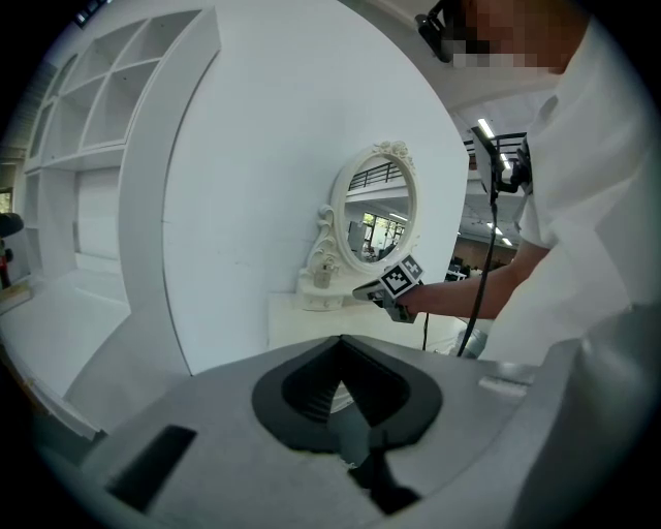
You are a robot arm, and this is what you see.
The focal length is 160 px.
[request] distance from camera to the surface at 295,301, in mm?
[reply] Around 681 mm.
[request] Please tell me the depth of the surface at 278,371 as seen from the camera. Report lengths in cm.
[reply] Around 6.4 cm.
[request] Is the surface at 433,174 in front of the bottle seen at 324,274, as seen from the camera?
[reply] No.
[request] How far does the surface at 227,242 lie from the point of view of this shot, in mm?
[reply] Around 607 mm.
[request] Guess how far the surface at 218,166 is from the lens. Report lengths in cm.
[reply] Around 50.5 cm.
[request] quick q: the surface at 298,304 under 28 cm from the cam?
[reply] No.
